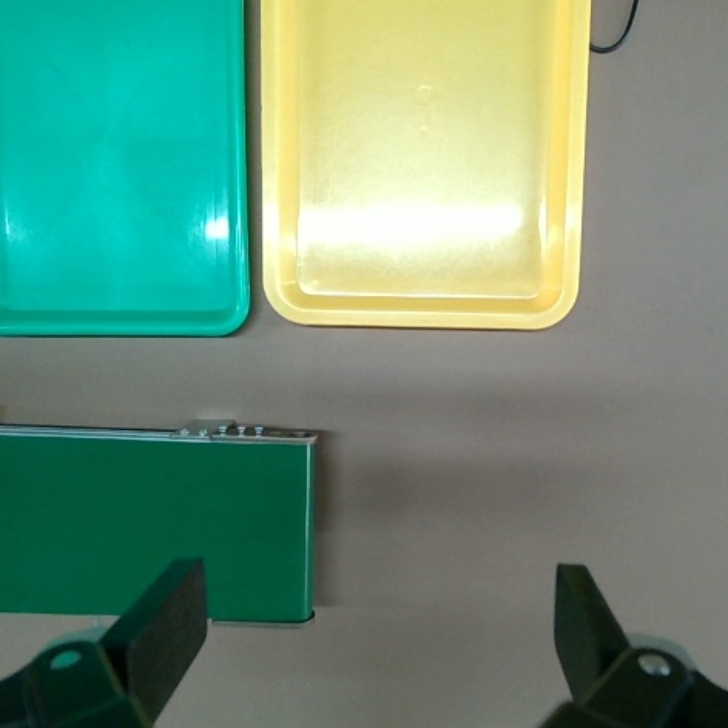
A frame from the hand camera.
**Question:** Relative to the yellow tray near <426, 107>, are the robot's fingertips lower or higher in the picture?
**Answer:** Lower

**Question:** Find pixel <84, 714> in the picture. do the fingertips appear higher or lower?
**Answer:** Higher

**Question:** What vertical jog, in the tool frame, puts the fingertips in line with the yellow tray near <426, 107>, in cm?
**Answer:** Up: 23.4 cm

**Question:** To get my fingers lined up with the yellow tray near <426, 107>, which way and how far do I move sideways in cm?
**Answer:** Right: 1.6 cm

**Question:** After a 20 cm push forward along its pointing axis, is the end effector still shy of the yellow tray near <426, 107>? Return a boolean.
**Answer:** True

